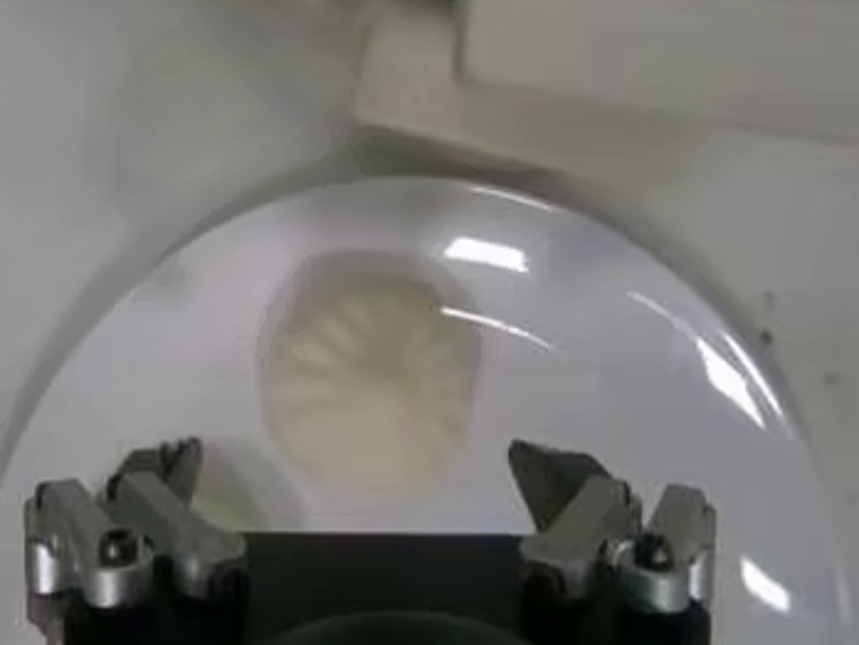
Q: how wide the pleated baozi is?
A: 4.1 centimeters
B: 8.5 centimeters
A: B
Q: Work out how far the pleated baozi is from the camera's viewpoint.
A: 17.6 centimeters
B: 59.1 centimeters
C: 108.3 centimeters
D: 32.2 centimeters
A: D
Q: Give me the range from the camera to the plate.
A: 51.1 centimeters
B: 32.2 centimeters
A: B
